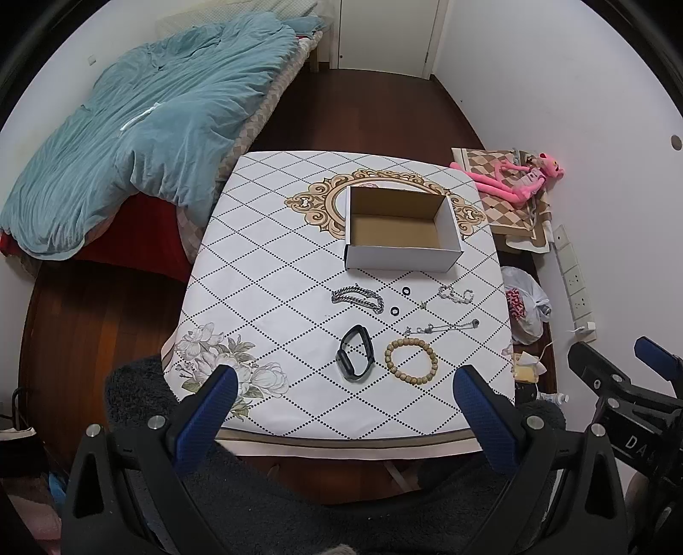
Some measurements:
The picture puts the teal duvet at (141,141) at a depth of three hundred thirty millimetres.
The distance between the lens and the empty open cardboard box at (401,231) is four hundred sixty-one millimetres.
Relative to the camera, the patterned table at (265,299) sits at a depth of three hundred ninety-eight millimetres.
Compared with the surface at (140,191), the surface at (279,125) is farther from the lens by eight hundred eighty-four millimetres.
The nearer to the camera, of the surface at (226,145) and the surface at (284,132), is the surface at (226,145).
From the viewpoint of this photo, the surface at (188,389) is three hundred thirty-one millimetres away.
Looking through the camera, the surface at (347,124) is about one thousand three hundred twenty-one millimetres away.
